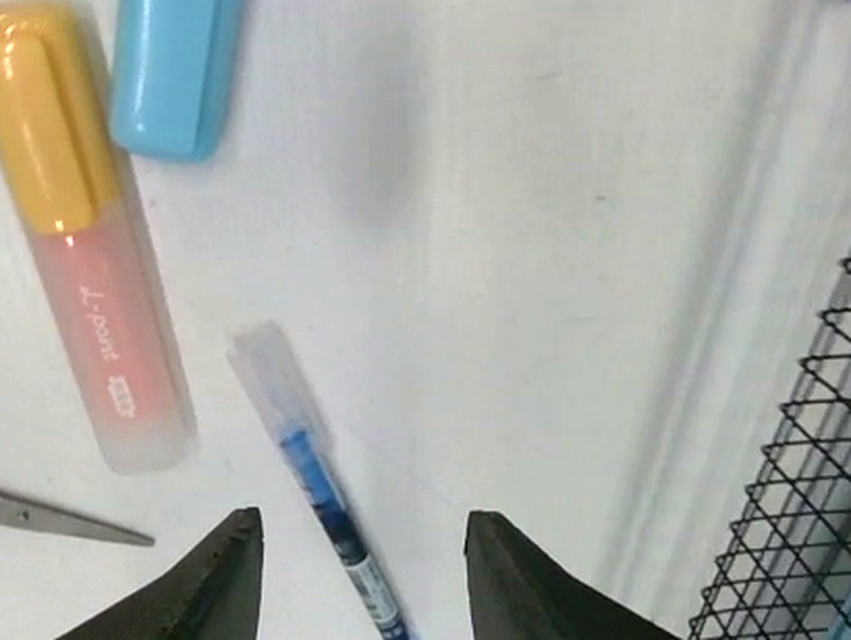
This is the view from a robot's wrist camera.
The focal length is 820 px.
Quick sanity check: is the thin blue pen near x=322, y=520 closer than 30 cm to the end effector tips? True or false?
true
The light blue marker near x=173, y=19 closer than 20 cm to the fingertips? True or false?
true
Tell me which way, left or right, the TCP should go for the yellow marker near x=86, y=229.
left
